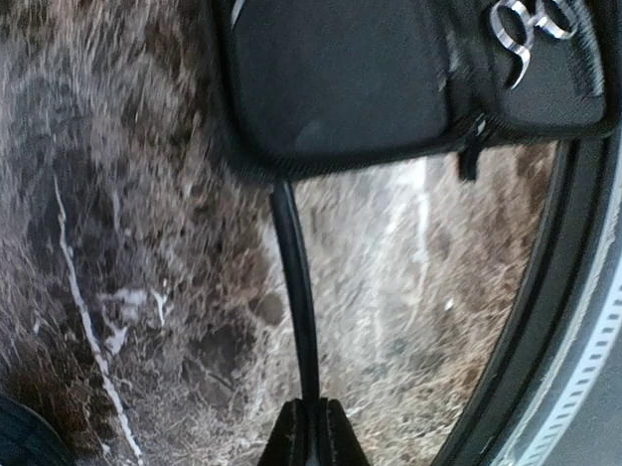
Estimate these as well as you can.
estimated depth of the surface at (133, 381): 16 cm
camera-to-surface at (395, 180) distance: 14 cm
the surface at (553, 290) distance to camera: 16 cm
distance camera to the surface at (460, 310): 16 cm
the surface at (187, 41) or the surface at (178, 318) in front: the surface at (187, 41)
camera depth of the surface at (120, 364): 15 cm
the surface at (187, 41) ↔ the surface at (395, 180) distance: 11 cm
